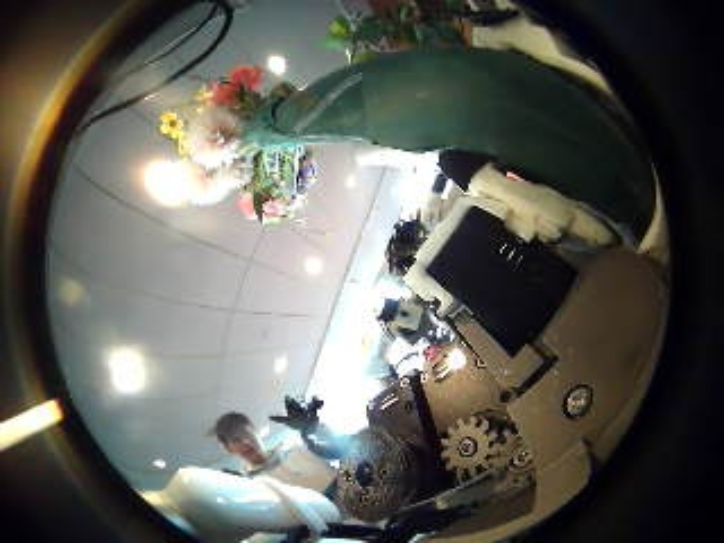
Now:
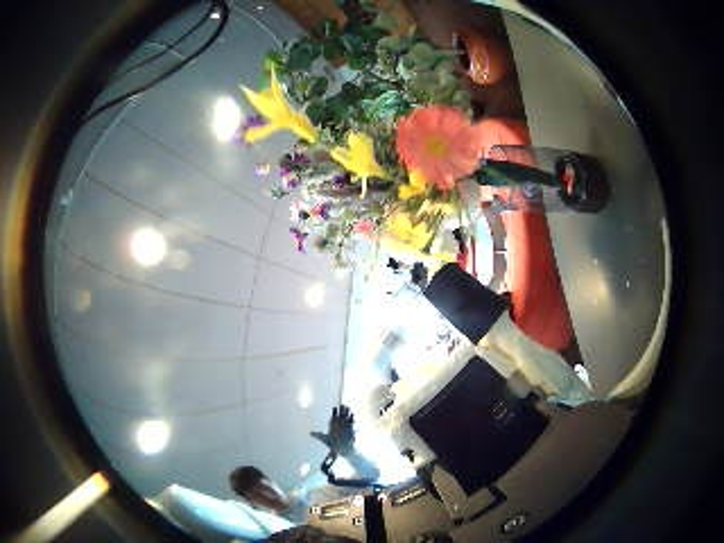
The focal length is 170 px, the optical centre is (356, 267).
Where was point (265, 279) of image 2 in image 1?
[271, 237]
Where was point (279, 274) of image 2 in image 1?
[285, 236]
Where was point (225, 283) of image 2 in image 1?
[230, 233]
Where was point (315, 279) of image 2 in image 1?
[317, 249]
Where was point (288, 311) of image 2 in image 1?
[285, 274]
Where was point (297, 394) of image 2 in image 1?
[276, 358]
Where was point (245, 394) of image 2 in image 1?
[226, 348]
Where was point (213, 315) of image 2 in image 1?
[212, 262]
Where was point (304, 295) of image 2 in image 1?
[304, 260]
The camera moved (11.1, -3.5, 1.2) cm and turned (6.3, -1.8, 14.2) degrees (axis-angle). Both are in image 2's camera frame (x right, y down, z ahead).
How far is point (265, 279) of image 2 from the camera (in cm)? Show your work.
In image 1: (271, 237)
Lens distortion: small
With the camera's turn undone = (271, 237) rotated by (-6.3, 1.8, -14.2) degrees = (276, 277)
Shift in x = 276 − 265 = 11 px
Pixels from centre = 276 − 356 = -80 px
Depth = (focal length × move right − pixels from centre × move ahead) ÷ shift = (170 × 11.1 − (-80) × 1.2) ÷ 11 = (1887 − (-96)) ÷ 11 = 1983 ÷ 11 = 180.3 cm
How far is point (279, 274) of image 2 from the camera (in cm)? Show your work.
In image 1: (285, 236)
Lens distortion: small
With the camera's turn undone = (285, 236) rotated by (-6.3, 1.8, -14.2) degrees = (289, 272)
Shift in x = 289 − 279 = 10 px
Pixels from centre = 289 − 356 = -67 px
Depth = (focal length × move right − pixels from centre × move ahead) ÷ shift = (170 × 11.1 − (-67) × 1.2) ÷ 10 = (1887 − (-80.4)) ÷ 10 = 1967.4 ÷ 10 = 196.7 cm
